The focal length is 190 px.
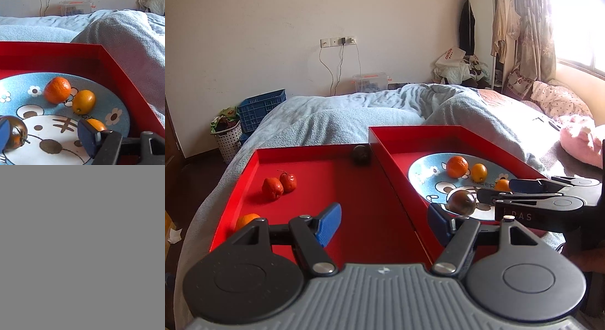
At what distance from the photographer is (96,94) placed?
28.0 cm

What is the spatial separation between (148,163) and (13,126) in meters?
0.147

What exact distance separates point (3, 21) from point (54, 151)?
91.9 cm

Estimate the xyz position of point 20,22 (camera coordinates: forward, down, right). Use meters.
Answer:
(0.871, -0.309, -0.310)

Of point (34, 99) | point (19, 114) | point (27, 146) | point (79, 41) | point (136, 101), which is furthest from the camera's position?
point (79, 41)

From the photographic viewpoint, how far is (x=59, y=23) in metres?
0.996

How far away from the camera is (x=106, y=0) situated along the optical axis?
1.987m

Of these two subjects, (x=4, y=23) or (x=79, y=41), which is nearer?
(x=79, y=41)

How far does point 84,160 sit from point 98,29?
31.2 cm

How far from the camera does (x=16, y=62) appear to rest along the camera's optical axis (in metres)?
0.375

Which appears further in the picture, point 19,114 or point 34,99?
point 34,99

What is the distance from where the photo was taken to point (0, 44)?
35.4 cm

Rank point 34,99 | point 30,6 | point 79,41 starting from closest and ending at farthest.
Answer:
point 34,99 → point 79,41 → point 30,6

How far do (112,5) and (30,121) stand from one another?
2.078 meters

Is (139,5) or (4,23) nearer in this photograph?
(4,23)

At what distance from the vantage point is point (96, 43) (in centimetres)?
40.8

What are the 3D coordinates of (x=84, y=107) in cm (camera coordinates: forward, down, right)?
(24.9, 3.3, 0.3)

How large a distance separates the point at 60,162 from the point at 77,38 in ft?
1.047

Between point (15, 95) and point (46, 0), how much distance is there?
185.2cm

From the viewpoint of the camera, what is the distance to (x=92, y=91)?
287 mm

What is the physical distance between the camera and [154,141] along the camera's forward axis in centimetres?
8.8

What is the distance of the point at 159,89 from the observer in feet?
1.156

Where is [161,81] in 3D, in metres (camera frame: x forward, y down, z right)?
(0.350, -0.001, 0.161)
